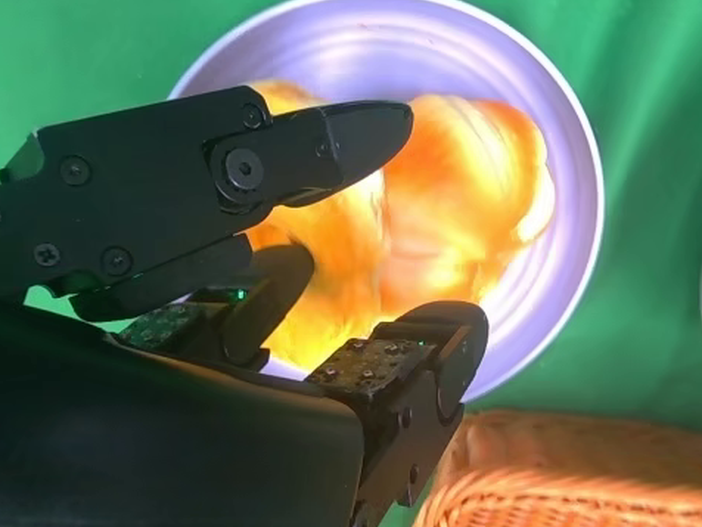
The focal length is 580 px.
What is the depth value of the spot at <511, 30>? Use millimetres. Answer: 225 millimetres
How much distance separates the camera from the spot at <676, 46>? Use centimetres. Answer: 23.6 centimetres
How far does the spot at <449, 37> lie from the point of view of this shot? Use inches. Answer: 9.1 inches
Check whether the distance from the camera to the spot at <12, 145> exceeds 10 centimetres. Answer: yes
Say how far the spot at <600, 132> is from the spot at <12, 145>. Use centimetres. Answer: 25.6 centimetres
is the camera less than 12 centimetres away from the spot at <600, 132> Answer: no
